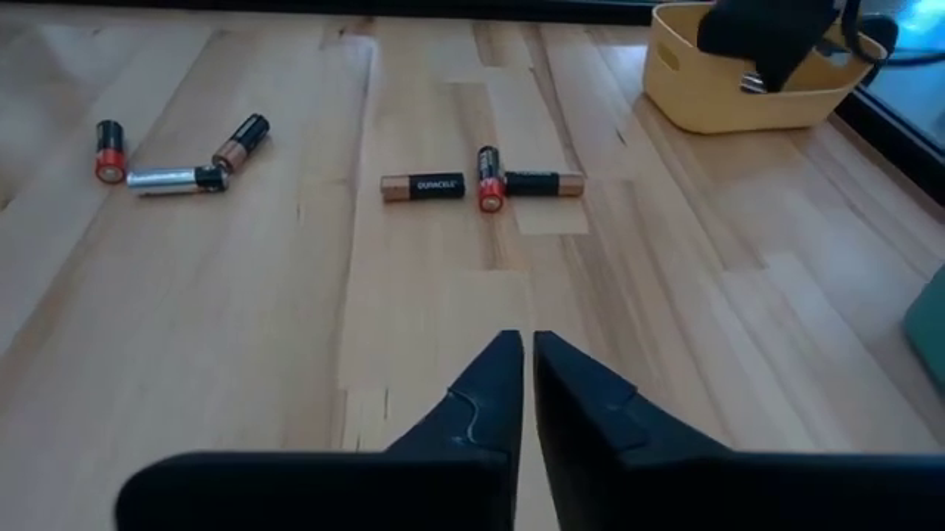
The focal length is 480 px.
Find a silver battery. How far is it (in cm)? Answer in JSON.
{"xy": [158, 182], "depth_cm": 26.5}
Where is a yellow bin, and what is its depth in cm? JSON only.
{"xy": [690, 78], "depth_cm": 33.4}
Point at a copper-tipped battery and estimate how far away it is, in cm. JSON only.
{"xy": [238, 148], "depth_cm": 28.9}
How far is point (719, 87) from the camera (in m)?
0.327
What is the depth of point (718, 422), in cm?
20.2
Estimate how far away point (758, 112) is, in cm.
34.9
